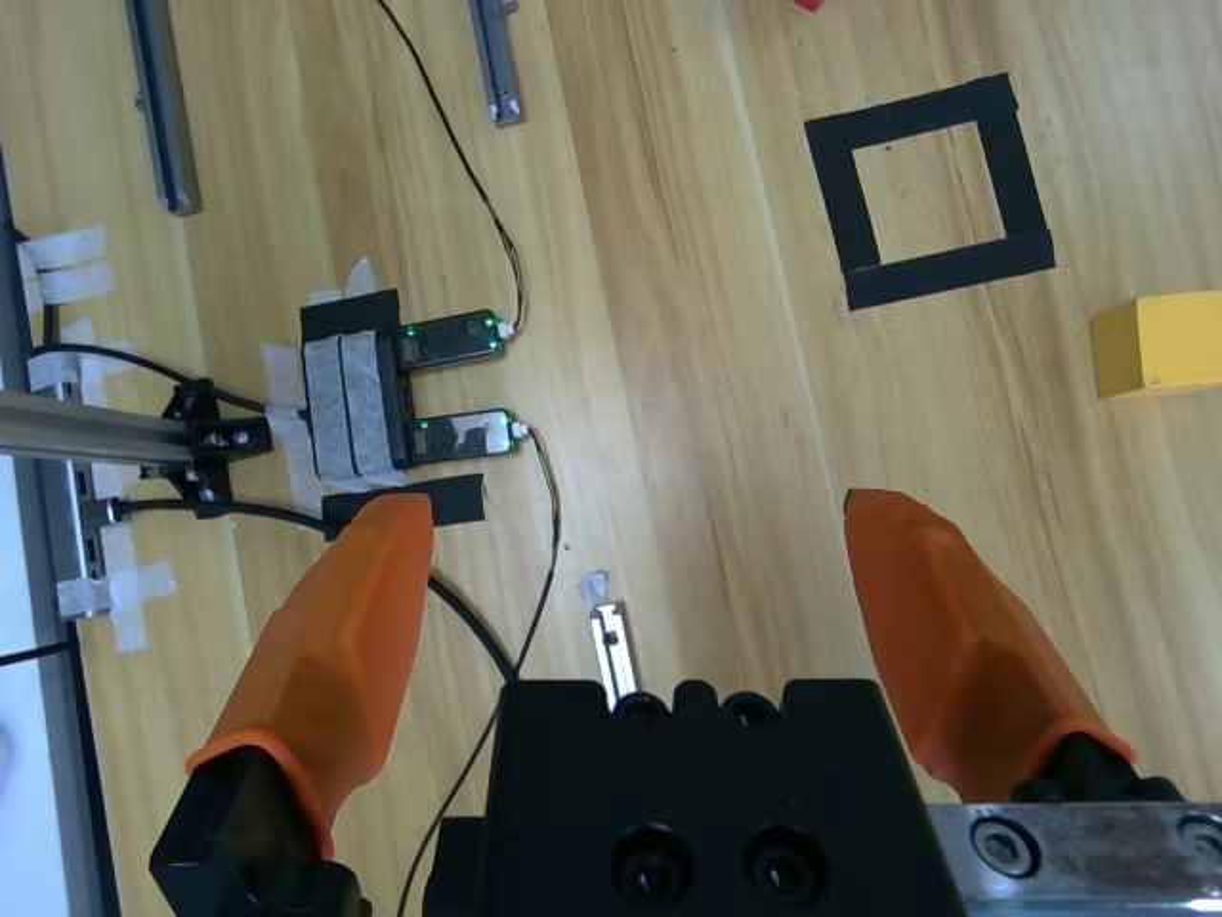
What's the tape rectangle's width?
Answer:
10.3 centimetres
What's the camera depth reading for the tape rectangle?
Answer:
37.2 centimetres
